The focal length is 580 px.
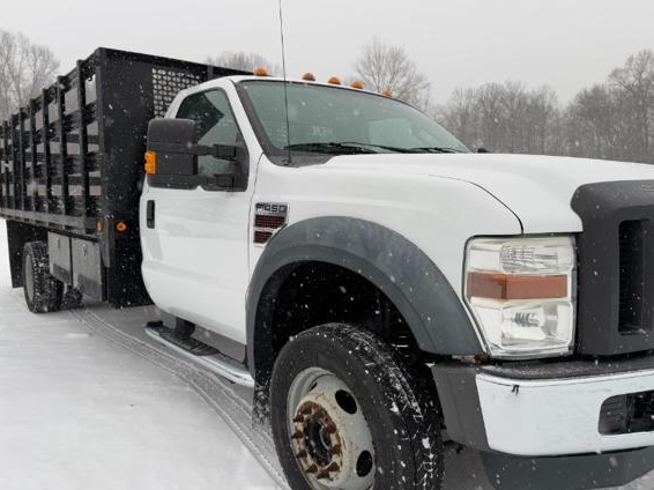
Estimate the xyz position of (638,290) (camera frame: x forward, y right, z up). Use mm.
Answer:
(1824, 979, -144)

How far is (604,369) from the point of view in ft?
5.73

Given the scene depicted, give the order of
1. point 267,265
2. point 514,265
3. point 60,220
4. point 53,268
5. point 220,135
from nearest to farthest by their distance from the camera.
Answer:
point 514,265 < point 267,265 < point 220,135 < point 60,220 < point 53,268

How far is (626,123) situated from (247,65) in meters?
36.5

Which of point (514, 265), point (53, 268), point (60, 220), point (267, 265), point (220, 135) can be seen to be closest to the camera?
point (514, 265)

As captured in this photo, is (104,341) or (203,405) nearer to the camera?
(203,405)

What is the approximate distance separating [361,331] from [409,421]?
402 mm

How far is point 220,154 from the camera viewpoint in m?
2.85

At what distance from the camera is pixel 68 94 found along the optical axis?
4878 millimetres

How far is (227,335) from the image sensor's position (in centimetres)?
327

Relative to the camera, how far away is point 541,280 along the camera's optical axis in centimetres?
176

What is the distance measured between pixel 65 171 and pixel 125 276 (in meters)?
1.35

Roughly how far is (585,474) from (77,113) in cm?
420

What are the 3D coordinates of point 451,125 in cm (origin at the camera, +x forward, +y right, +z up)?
(5367, 1143, 1100)

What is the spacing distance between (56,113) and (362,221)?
13.7ft

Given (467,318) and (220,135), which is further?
(220,135)

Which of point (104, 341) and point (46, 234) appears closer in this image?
point (104, 341)

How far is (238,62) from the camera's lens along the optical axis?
112 feet

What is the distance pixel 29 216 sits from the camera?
630 centimetres

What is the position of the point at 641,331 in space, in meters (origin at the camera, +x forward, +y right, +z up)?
(1.82, 0.99, -0.27)

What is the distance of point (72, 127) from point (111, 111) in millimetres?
1024

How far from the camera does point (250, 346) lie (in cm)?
275

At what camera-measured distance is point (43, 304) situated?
654cm
